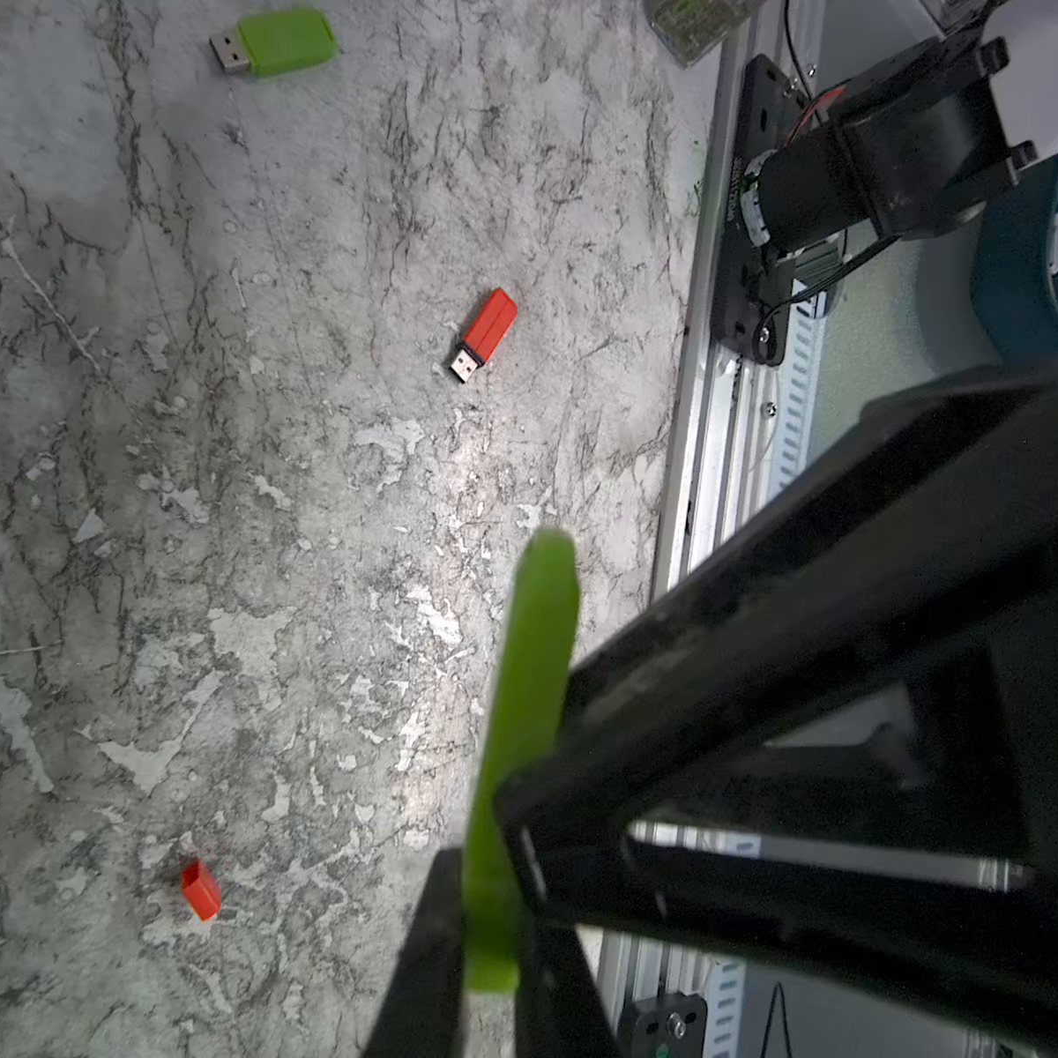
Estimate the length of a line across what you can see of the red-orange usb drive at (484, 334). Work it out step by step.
Actual size ~ 4.9 cm
Endpoints: (457, 376), (509, 297)
Size in the image = sqrt((509 - 457)**2 + (376 - 297)**2) = 95 px
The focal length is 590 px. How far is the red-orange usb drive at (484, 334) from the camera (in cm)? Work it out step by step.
Depth = focal length * actual size / size in the image = 590 * 4.9 / 95 = 30.4 cm
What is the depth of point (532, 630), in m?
0.070
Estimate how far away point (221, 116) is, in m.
0.248
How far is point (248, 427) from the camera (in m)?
0.254
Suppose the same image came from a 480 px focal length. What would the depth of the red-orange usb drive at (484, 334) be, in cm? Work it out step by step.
Depth = focal length * actual size / size in the image = 480 * 4.9 / 95 = 24.8 cm
